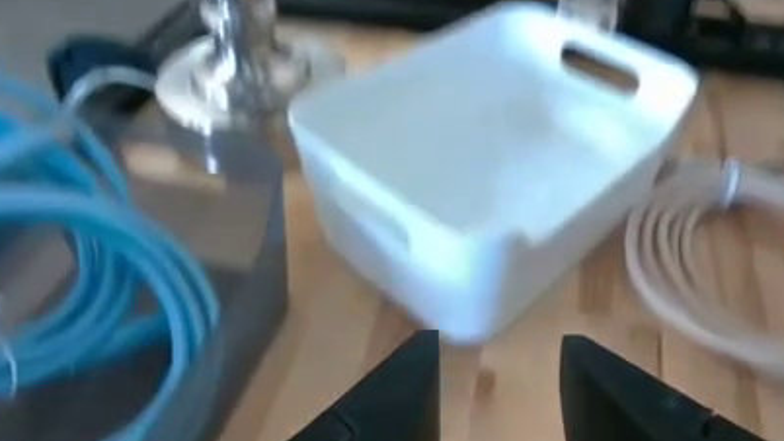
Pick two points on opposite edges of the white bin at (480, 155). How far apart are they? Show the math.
Real size ≈ 15.2 cm
Opposite edges: (408, 51), (595, 243)
Size in the image = √((595 − 408)² + (243 − 51)²) = 268 px
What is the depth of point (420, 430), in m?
0.079
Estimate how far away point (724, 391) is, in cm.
29.6
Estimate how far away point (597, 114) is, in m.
0.403
